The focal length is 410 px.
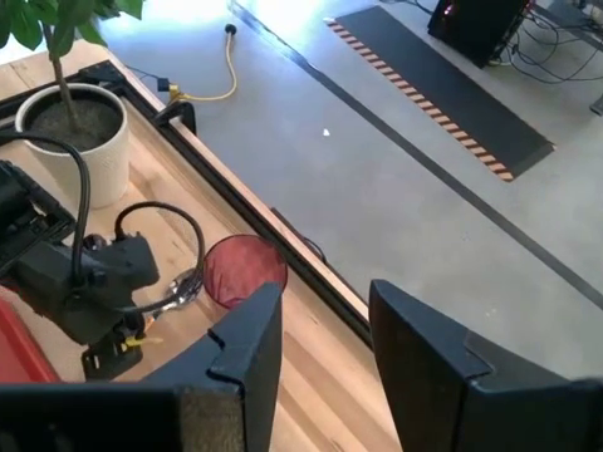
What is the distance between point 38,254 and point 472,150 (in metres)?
2.151

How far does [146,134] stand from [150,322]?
342mm

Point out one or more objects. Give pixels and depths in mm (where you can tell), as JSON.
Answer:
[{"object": "white plant pot", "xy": [70, 138]}, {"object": "cup", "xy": [244, 270], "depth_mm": 447}]

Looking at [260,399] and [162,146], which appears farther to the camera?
[162,146]

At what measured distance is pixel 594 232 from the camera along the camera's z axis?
1.945m

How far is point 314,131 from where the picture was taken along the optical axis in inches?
79.29

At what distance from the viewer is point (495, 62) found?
261.7 cm

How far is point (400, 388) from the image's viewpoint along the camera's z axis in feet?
0.280

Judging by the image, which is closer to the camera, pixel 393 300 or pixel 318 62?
pixel 393 300

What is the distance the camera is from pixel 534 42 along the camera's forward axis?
283.4 centimetres

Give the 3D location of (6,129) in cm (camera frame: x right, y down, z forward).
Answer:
(-47.6, -15.5, 64.3)

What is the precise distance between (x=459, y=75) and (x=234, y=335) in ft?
8.999

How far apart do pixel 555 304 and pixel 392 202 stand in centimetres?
77.6

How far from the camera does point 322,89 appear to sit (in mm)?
2200

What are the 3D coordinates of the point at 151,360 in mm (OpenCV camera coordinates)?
(-189, 170, 508)

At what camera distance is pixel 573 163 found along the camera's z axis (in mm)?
2200

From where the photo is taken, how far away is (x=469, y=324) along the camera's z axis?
1572 millimetres

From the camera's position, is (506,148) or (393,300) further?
(506,148)
